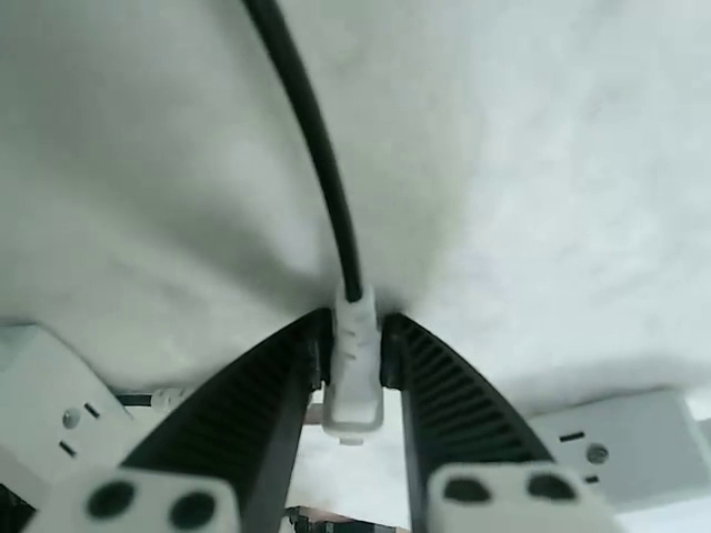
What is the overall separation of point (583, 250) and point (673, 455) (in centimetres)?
6.4

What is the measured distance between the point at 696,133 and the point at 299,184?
0.061 m

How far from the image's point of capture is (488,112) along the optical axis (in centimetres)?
7.4

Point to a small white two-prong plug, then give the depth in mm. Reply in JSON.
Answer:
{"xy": [356, 371], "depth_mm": 112}

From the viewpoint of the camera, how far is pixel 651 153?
7.7 cm

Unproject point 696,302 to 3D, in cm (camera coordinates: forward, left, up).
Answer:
(10.3, -7.1, -0.9)

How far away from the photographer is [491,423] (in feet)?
0.298

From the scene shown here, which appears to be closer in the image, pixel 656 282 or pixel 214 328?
pixel 656 282

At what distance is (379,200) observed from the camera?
0.089 metres

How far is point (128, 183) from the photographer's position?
92mm

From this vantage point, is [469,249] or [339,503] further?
[339,503]

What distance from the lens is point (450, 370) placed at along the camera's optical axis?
103mm

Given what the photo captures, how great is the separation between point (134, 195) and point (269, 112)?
0.111 feet

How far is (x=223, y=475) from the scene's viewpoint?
8.1cm

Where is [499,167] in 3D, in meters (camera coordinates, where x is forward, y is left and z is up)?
(0.081, -0.024, 0.015)

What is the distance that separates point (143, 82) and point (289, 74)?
0.91 inches

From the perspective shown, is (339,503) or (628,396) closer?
(628,396)

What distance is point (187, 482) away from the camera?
0.247ft
